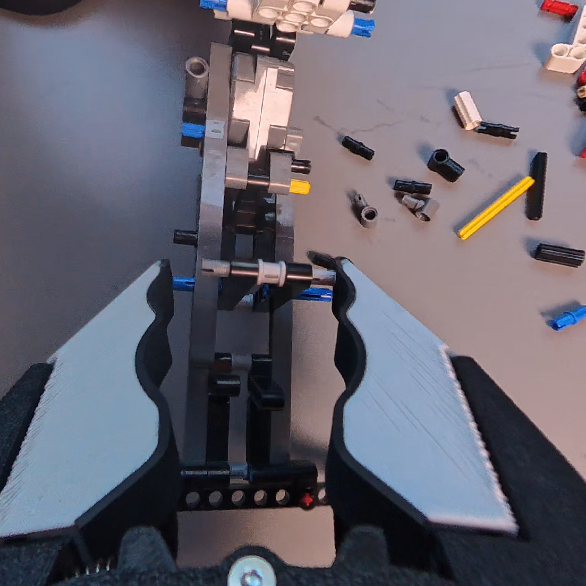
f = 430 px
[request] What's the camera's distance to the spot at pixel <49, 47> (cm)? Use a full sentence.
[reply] From the lens, the spot at pixel <49, 47> is about 24.8 centimeters away.
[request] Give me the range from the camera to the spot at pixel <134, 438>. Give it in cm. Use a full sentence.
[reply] Seen from the camera, the spot at pixel <134, 438> lies at a depth of 7.1 centimeters.
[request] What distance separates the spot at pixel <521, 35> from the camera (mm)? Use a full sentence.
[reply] The spot at pixel <521, 35> has a depth from the camera of 220 millimeters.
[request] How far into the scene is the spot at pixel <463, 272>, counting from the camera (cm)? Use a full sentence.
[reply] From the lens, the spot at pixel <463, 272> is about 19.5 centimeters away.
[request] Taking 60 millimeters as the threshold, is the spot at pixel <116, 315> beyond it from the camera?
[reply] Yes.
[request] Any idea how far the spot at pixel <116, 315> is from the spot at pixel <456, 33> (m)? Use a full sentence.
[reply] The spot at pixel <116, 315> and the spot at pixel <456, 33> are 0.219 meters apart.
